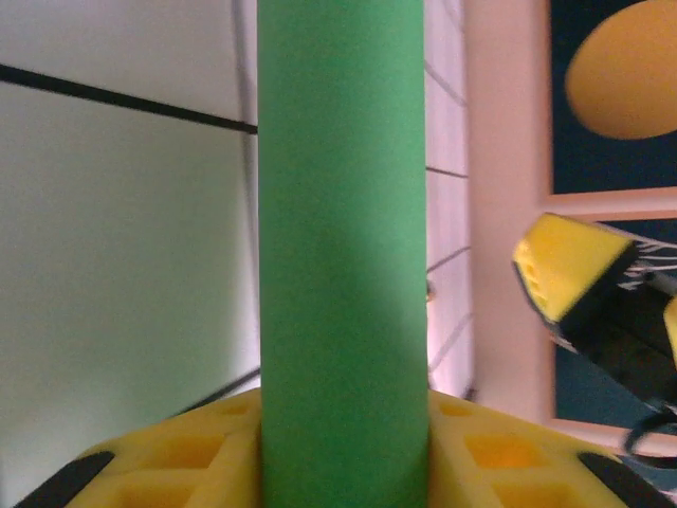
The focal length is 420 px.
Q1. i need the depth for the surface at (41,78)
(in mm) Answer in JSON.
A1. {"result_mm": 101}

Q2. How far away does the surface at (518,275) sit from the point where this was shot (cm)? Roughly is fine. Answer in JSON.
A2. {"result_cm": 23}

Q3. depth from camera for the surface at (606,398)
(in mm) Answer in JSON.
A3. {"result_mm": 614}

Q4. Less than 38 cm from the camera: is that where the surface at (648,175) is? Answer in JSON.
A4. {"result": false}

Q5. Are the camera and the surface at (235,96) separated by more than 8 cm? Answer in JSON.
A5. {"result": true}

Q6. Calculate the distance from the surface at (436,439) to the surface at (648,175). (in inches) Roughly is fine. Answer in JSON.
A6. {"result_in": 26}

